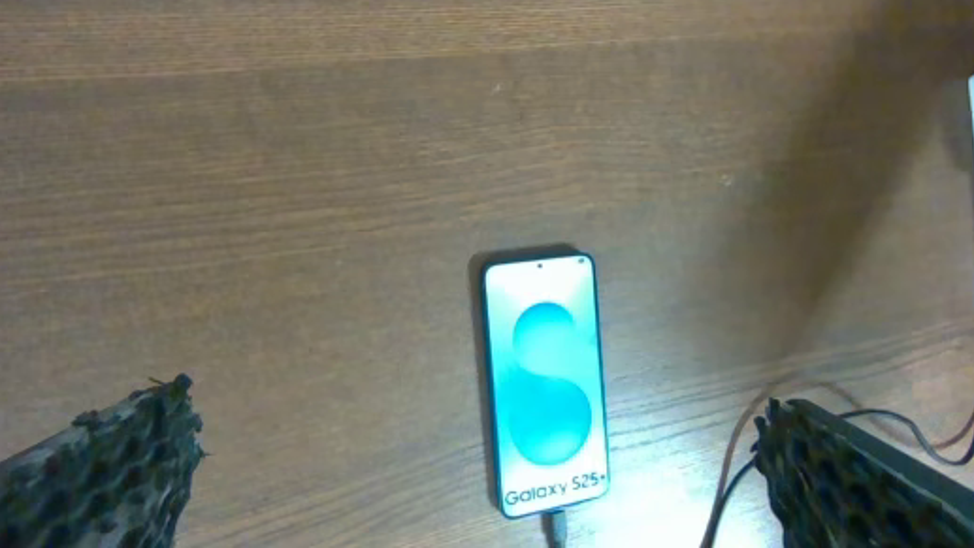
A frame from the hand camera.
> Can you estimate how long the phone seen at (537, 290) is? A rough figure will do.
155 mm
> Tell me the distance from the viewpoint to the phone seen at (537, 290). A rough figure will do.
377 mm
